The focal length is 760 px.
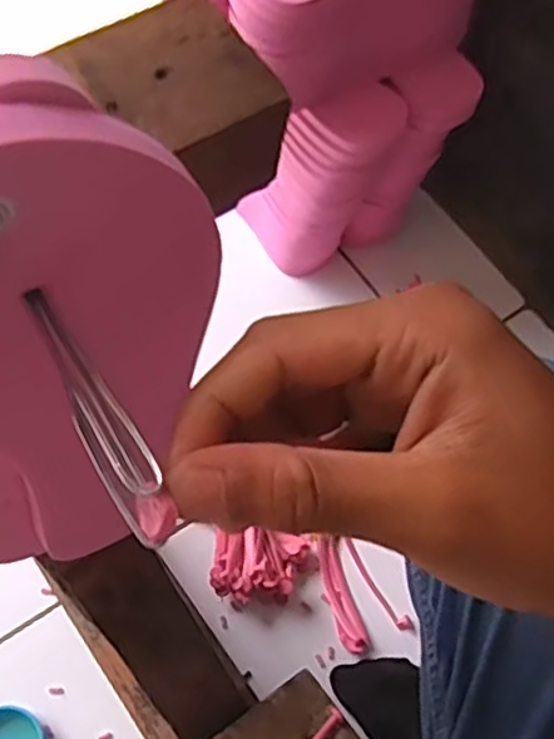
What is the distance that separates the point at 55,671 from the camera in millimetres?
676

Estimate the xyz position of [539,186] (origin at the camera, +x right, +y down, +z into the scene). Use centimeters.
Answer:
(26.6, -18.3, 81.0)

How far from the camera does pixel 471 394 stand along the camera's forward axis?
0.585 feet

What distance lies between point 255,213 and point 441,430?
0.713m

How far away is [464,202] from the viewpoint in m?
0.897

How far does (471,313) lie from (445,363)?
17 mm

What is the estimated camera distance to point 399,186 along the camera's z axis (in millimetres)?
810

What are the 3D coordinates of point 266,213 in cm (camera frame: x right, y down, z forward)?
(-1.3, -16.6, 84.7)

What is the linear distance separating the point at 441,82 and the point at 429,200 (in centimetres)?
23.0

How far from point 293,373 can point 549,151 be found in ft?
2.255

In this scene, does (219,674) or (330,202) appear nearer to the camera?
(219,674)

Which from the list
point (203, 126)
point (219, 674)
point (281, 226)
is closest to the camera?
point (203, 126)

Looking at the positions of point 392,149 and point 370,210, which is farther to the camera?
point 370,210

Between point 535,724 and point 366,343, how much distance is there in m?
0.300

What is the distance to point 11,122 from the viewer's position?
0.523 ft

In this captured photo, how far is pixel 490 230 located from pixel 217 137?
0.706m

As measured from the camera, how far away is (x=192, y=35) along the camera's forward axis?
24.9 centimetres

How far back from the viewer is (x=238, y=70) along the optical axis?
245 millimetres

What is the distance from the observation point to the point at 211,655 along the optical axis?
0.553 m

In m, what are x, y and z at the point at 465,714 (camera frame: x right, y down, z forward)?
(0.106, 0.193, 0.415)

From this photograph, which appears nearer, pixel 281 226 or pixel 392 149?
pixel 392 149

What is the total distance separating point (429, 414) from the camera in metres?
0.183

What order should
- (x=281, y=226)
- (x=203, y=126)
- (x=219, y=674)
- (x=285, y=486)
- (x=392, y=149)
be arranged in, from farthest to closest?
(x=281, y=226) → (x=392, y=149) → (x=219, y=674) → (x=203, y=126) → (x=285, y=486)
